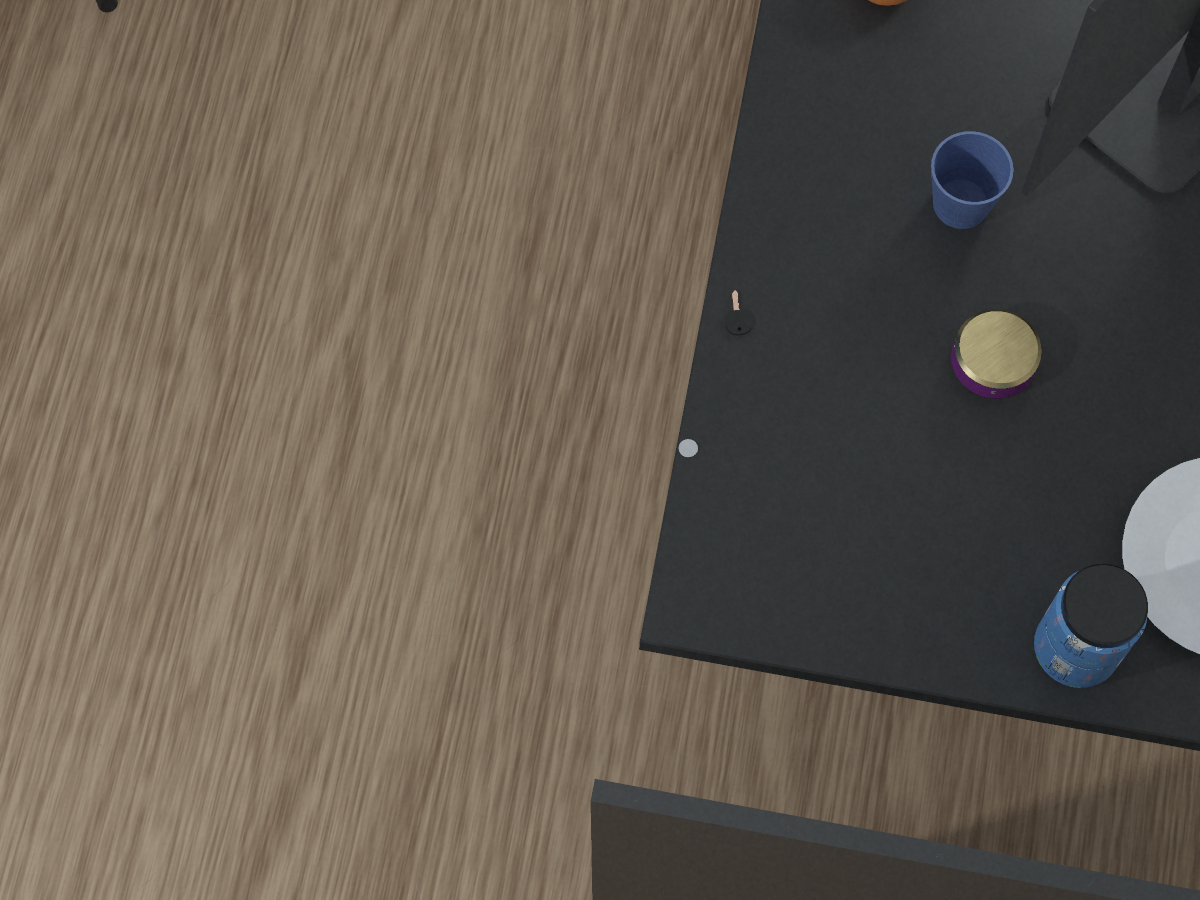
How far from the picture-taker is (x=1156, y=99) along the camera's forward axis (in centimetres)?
247.3

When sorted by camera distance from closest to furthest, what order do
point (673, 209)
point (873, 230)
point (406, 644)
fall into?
point (873, 230)
point (406, 644)
point (673, 209)

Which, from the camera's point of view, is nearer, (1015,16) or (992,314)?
(992,314)

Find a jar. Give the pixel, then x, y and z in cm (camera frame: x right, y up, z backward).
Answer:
[1091, 625], at (43.9, -15.7, -213.5)

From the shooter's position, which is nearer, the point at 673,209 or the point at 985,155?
the point at 985,155

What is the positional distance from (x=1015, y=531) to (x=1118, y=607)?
0.196 metres

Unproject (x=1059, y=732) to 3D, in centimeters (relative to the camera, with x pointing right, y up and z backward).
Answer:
(56.9, -35.0, -296.3)

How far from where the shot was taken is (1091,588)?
2.147 m

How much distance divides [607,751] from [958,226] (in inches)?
34.42

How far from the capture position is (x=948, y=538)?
2314 mm

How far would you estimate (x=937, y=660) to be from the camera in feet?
7.450

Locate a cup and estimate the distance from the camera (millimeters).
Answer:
(969, 178), 2443 millimeters

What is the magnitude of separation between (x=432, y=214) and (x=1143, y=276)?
1124 millimetres

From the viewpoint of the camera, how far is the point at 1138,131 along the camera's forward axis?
2460 millimetres

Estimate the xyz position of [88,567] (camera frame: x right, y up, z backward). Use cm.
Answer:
(-65.0, -14.9, -303.9)

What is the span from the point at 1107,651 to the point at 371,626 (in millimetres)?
1142

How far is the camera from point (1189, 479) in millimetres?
2319

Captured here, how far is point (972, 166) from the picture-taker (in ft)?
7.957

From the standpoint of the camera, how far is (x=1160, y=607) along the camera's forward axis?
2.274 m
